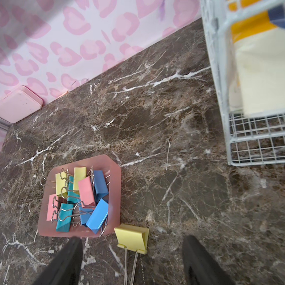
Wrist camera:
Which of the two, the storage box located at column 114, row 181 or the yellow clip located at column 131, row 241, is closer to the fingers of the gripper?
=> yellow clip
